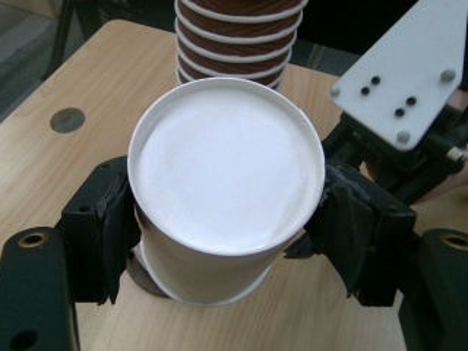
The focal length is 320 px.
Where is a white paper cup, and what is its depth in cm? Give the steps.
Position in the image: (225, 157)
Opposite edges: (136, 205), (324, 173)
Span in the image = sqrt((324 - 136)^2 + (205 - 173)^2) = 191 px
Actual span: about 5.2 cm
Distance from the camera = focal length * actual span / span in the image = 320 * 5.2 / 191 = 8.7 cm
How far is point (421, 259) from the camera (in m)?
0.065
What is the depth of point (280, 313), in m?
0.304
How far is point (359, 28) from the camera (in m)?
0.633
